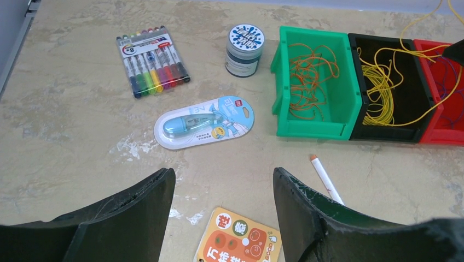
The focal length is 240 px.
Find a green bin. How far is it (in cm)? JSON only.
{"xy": [332, 127], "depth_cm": 37.1}
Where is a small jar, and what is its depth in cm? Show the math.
Position in the image: (245, 40)
Opposite edges: (239, 77), (249, 24)
Span in pixels = sqrt((249 - 239)^2 + (77 - 24)^2) = 54 px
Physical span ≈ 9.0 cm
Distance = focal length * physical span / span in pixels = 240 * 9.0 / 54 = 40.0 cm
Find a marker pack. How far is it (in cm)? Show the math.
Position in the image: (157, 73)
Opposite edges: (125, 68), (177, 52)
Span in pixels = sqrt((177 - 125)^2 + (68 - 52)^2) = 54 px
Physical span ≈ 9.6 cm
Distance = focal length * physical span / span in pixels = 240 * 9.6 / 54 = 42.7 cm
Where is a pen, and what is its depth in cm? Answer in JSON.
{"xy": [132, 80], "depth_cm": 40.5}
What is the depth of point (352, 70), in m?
0.373
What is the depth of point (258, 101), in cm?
42.6
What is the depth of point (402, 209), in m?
0.373
